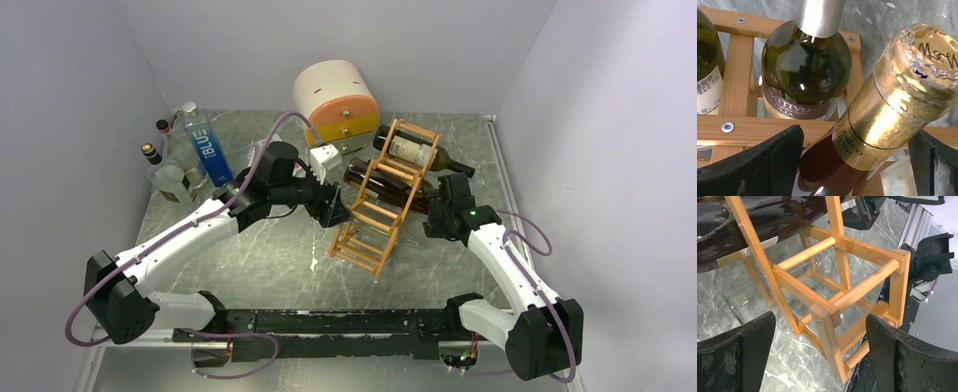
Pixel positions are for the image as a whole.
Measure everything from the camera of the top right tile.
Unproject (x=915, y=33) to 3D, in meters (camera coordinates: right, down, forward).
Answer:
(0.025, -0.019, 0.065)

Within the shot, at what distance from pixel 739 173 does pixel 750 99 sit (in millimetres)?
128

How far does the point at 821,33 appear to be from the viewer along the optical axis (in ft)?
0.503

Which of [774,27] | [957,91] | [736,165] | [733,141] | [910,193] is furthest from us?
[774,27]

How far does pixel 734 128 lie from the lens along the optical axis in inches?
6.91

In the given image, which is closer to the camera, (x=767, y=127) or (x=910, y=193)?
(x=767, y=127)

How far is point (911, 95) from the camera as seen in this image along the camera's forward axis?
0.209 ft

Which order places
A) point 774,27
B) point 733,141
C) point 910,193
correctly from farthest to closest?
point 774,27
point 910,193
point 733,141

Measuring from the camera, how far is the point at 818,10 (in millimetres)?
139

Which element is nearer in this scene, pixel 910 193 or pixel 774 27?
pixel 910 193

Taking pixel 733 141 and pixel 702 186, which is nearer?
pixel 702 186

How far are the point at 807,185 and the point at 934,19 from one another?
0.157m

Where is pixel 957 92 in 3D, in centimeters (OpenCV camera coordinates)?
(3.6, -0.1, 6.0)

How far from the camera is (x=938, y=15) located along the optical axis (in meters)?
0.177

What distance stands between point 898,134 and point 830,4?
0.296 feet

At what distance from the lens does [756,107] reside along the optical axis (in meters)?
0.219

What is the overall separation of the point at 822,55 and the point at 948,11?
0.103 m

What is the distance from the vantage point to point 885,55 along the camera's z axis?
2.67 inches

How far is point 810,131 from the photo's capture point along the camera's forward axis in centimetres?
18.6

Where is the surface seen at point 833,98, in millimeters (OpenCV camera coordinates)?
(6, 0, 197)

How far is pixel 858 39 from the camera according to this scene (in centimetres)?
24.3

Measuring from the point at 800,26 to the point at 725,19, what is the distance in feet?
0.329

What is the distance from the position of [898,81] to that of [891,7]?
0.535 feet
